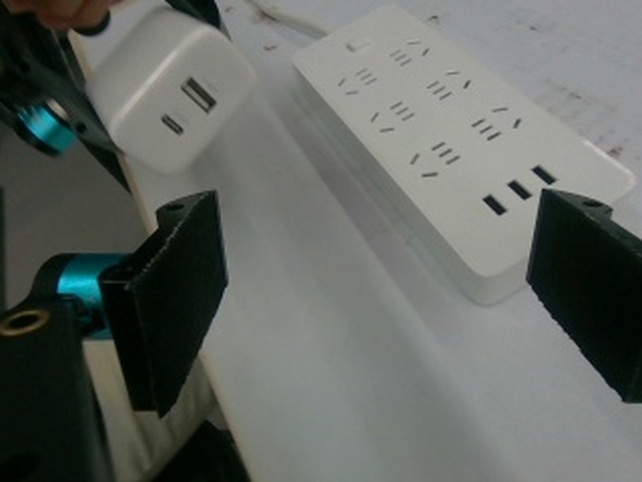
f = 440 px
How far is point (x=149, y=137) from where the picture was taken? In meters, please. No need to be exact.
0.14 meters
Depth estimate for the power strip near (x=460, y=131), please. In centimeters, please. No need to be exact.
22 centimeters
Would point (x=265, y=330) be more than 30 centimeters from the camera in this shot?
no
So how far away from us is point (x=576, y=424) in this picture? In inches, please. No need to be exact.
6 inches
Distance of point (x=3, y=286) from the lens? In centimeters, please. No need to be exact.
143 centimeters
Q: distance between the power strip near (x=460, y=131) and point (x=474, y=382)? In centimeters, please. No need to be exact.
12 centimeters
